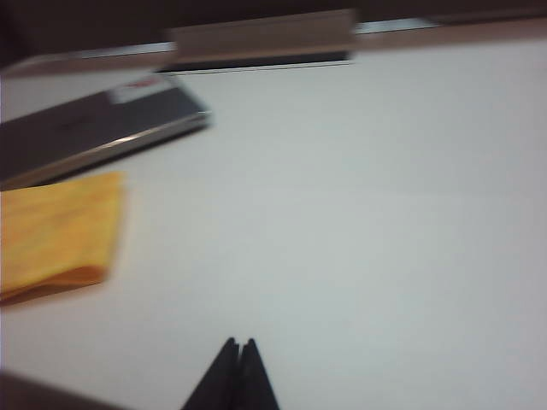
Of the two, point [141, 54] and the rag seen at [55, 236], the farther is point [141, 54].
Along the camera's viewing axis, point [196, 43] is 76.8 centimetres out.
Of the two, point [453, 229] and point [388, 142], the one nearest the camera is point [453, 229].
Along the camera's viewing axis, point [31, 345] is 26.5 centimetres out.
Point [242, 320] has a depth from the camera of 25.2 centimetres.
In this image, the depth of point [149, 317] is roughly 26.8 centimetres.
